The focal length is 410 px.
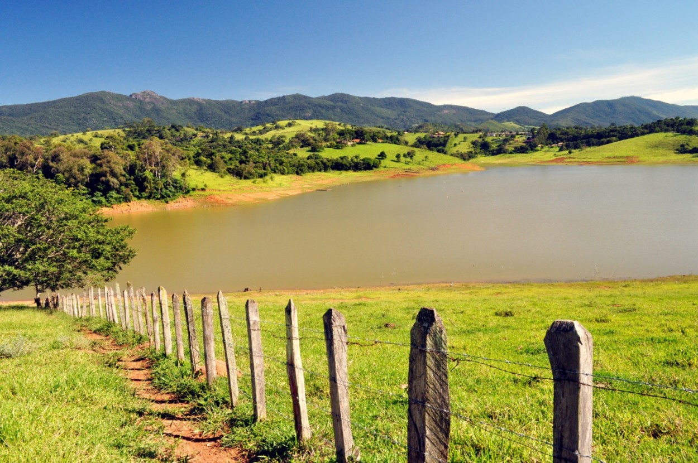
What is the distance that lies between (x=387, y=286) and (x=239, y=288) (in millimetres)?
11030

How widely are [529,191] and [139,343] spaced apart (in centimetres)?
7381

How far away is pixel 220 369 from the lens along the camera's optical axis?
7.38 m

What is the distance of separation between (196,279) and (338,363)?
31.3 m

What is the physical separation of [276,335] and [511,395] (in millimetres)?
7556

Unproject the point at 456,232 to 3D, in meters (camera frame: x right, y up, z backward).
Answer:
(11.15, -0.09, -42.09)

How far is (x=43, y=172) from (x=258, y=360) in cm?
9330

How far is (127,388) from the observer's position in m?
6.10

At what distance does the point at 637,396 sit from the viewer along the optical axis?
18.0 feet

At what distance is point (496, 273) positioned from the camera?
29203 mm

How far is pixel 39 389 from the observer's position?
17.0 ft

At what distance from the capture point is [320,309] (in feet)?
55.1

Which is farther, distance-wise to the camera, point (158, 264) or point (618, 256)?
point (158, 264)

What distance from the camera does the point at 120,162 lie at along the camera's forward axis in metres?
76.2

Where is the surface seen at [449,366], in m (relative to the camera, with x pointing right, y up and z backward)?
(1.98, -2.67, -8.03)

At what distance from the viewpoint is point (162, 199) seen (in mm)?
76312

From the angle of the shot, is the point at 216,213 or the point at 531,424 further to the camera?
the point at 216,213

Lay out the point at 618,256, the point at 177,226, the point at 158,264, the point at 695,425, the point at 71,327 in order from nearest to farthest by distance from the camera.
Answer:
1. the point at 695,425
2. the point at 71,327
3. the point at 618,256
4. the point at 158,264
5. the point at 177,226

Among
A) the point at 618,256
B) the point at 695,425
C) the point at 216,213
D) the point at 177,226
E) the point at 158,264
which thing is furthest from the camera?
the point at 216,213

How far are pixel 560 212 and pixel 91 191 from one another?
7640cm

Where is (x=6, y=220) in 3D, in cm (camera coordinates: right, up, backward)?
(-1537, 49, -1825)

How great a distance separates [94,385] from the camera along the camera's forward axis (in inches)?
227

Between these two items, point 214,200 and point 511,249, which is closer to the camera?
point 511,249
